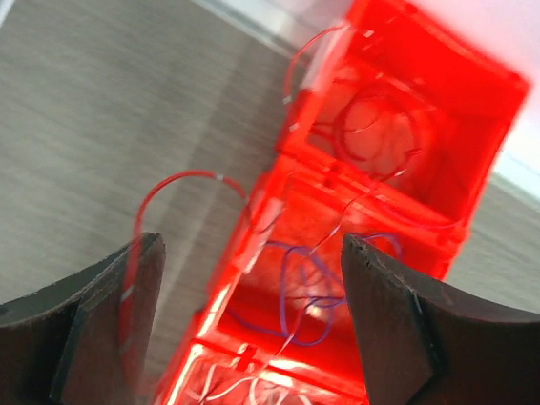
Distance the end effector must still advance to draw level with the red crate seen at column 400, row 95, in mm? 186
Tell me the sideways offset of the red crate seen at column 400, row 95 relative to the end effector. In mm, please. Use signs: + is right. +123
